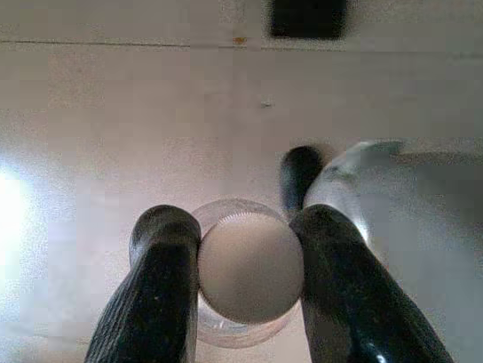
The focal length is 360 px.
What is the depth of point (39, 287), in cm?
75.3
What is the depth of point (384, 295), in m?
0.063
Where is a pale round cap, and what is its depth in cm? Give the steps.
Location: (250, 256)
Edge pixels: (251, 213), (251, 323)
Size in the image = 323 − 213 = 110 px
Actual size ≈ 2.7 cm
Depth = focal length × actual size ÷ size in the image = 360 × 2.7 ÷ 110 = 8.8 cm
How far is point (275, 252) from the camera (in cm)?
8.6
